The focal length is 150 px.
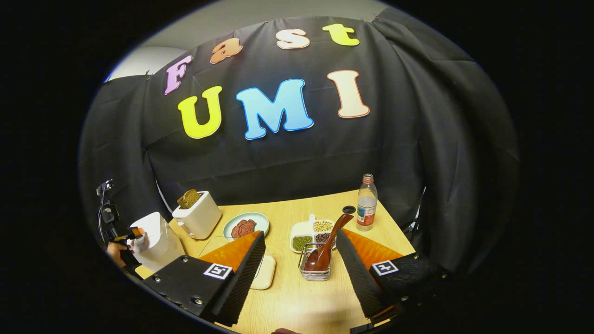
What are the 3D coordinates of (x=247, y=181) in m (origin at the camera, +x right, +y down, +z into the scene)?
(-0.279, 0.070, 0.795)

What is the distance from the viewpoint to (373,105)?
0.629 meters

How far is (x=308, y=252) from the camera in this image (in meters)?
0.367

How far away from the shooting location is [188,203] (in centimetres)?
47.3

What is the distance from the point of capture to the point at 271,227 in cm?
53.8

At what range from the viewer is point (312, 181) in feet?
2.581

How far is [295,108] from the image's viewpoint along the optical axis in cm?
67.1

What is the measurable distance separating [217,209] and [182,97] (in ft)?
2.628

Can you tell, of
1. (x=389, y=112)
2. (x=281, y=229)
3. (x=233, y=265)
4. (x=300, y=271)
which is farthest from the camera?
(x=389, y=112)

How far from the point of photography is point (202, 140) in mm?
711

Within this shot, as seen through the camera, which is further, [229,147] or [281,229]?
[229,147]

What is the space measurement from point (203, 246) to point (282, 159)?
23.66 inches

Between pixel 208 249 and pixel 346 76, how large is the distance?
108.8cm

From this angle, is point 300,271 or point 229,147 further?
point 229,147

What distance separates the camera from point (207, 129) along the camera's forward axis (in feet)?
2.244

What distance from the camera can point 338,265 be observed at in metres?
0.318

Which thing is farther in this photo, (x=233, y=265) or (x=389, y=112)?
(x=389, y=112)

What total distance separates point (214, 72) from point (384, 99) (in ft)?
3.129

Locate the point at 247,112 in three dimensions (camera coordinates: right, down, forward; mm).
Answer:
(-253, -329, 672)

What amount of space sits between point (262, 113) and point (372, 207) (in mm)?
659

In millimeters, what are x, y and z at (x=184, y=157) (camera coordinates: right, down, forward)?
(-708, -86, 739)

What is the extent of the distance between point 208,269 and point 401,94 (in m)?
0.914

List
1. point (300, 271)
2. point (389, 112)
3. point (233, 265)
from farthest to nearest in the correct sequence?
point (389, 112)
point (300, 271)
point (233, 265)
